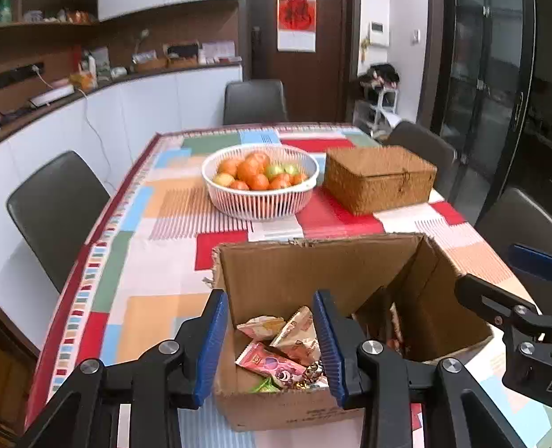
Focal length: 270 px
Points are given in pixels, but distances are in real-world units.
the point at [295, 379] to the point at [372, 29] straight line: 97 in
the point at [321, 2] to the point at [103, 342] straight line: 102 in
the point at [406, 251] to the point at [49, 180] straight line: 35 in
z offset the point at [321, 2] from the point at [406, 251]: 57 in
the point at [103, 342] distance from lens: 12 in
nearer to lens (the point at [372, 29] / the point at [49, 180]): the point at [49, 180]
